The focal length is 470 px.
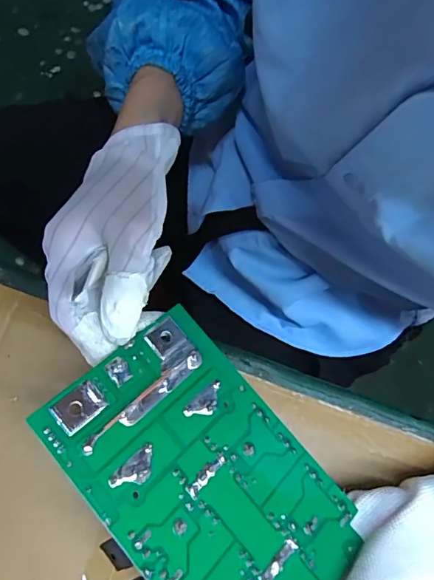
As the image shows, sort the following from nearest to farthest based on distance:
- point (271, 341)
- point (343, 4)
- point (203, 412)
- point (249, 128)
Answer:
point (343, 4) < point (203, 412) < point (249, 128) < point (271, 341)

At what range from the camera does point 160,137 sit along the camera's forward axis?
262mm

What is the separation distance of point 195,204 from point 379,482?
29.3 cm

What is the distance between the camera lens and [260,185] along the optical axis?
0.38m

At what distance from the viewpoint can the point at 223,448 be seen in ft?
0.84

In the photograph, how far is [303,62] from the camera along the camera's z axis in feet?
0.84

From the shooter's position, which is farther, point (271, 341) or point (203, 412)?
point (271, 341)

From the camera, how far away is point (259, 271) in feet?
1.41

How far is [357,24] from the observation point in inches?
8.88

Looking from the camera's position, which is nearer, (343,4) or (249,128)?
(343,4)

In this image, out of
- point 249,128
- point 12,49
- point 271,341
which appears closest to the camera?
point 249,128

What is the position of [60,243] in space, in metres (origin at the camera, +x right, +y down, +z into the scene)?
(-0.085, -0.025, 0.239)

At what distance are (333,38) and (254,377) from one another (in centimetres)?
21.1

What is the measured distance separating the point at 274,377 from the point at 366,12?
0.23 m

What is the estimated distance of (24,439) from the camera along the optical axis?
0.30 m

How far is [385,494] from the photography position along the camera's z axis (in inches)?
11.10

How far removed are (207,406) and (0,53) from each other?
100.5 cm

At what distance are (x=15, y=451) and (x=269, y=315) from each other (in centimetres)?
26.0

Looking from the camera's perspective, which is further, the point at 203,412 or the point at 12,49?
the point at 12,49

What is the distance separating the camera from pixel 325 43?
0.794ft

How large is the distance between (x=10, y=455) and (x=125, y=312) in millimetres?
142

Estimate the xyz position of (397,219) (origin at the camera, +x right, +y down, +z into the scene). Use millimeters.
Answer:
(97, -39, 276)

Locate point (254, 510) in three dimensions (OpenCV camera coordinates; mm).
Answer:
(17, 116, 248)
